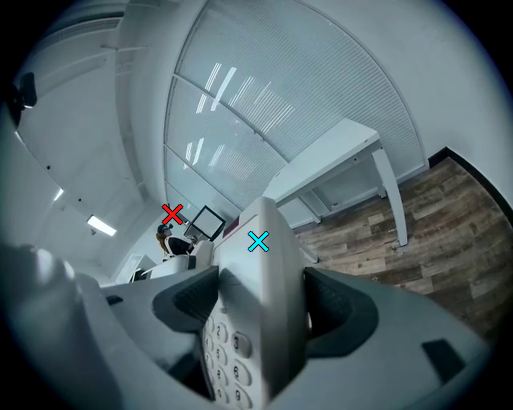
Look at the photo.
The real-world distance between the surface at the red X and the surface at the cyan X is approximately 5652 mm.
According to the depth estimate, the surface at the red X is 4460 mm from the camera.
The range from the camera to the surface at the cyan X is 70 mm.
